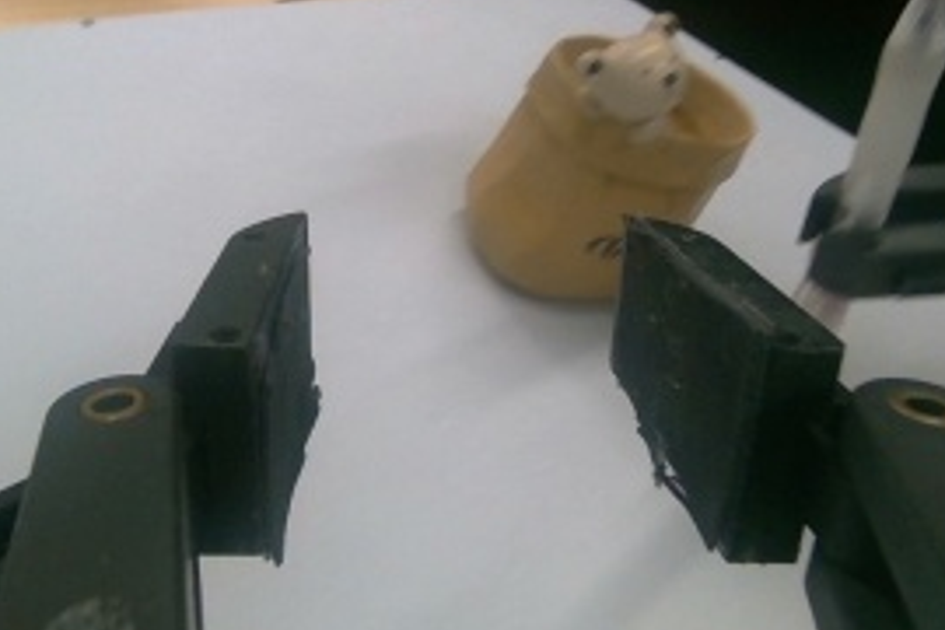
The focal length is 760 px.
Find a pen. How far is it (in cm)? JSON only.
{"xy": [911, 64], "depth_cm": 16.2}
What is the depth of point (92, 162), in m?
0.28
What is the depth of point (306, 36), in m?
0.40
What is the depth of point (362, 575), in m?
0.19
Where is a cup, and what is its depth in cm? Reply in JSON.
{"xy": [607, 169], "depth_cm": 24.7}
